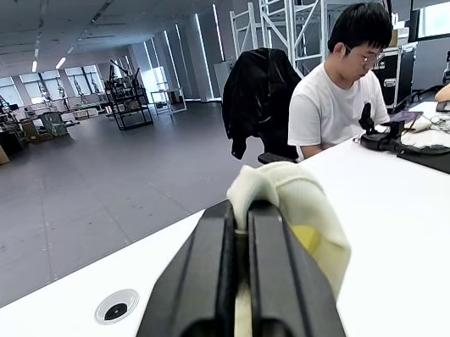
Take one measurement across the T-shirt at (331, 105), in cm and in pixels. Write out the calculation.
Real size ≈ 42.5 cm
Opposite edges: (289, 103), (386, 109)
Apparent size = √((386 - 289)² + (109 - 103)²) = 97 px
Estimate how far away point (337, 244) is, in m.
0.104
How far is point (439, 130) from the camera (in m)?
0.911
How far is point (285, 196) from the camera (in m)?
0.098
